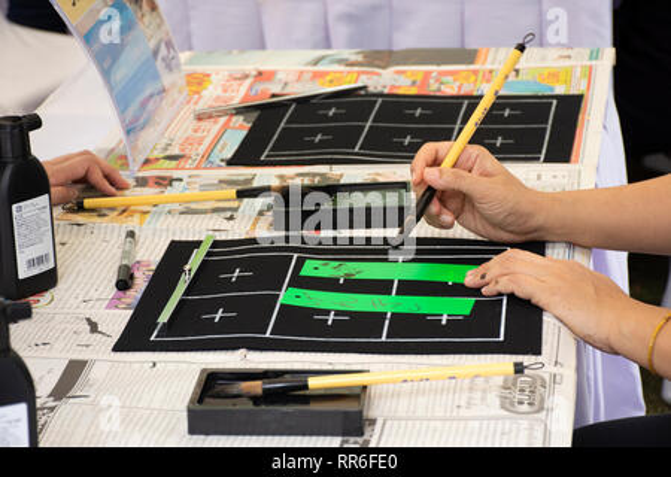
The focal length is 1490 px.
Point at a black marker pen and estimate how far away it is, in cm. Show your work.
Pixel: (127, 261)
Edge pixels: (123, 289), (131, 230)
Apparent span = sqrt((131 - 123)^2 + (289 - 230)^2) = 60 px
Real span: about 5.6 cm
Depth = focal length * real span / apparent span = 1490 * 5.6 / 60 = 139.1 cm
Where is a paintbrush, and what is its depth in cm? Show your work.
Pixel: (361, 379)
Edge pixels: (209, 394), (540, 364)
Apparent span = sqrt((540 - 209)^2 + (394 - 364)^2) = 332 px
Real span: about 26.3 cm
Depth = focal length * real span / apparent span = 1490 * 26.3 / 332 = 118.0 cm
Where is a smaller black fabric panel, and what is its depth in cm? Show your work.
Pixel: (407, 130)
Edge pixels: (246, 136), (577, 118)
Apparent span = sqrt((577 - 246)^2 + (136 - 118)^2) = 331 px
Real span: about 38.2 cm
Depth = focal length * real span / apparent span = 1490 * 38.2 / 331 = 172.0 cm
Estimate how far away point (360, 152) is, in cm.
166.2
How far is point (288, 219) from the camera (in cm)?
149.7
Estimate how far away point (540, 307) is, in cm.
131.8
